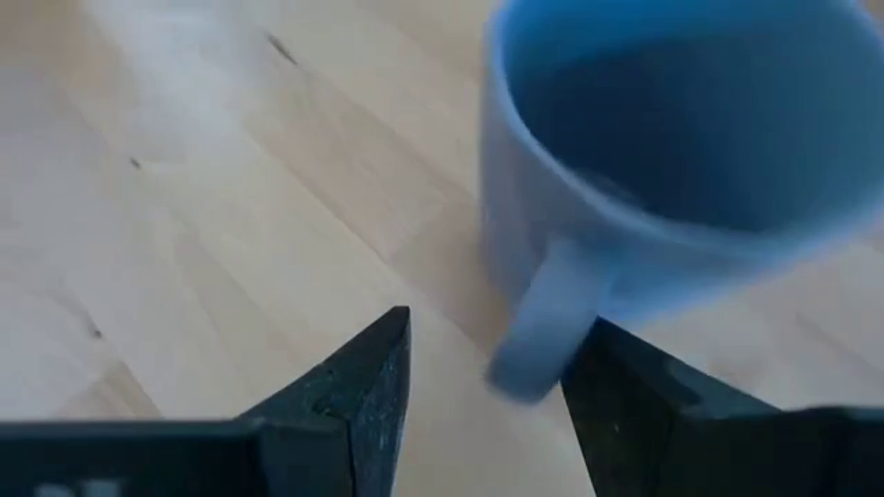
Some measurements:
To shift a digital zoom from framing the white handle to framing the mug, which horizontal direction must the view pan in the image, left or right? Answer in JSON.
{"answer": "right"}
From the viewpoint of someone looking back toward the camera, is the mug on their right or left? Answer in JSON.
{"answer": "left"}
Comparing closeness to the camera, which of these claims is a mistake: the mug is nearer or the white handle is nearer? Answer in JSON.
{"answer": "the mug is nearer"}
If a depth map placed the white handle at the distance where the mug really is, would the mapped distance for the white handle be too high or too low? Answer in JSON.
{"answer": "too high"}
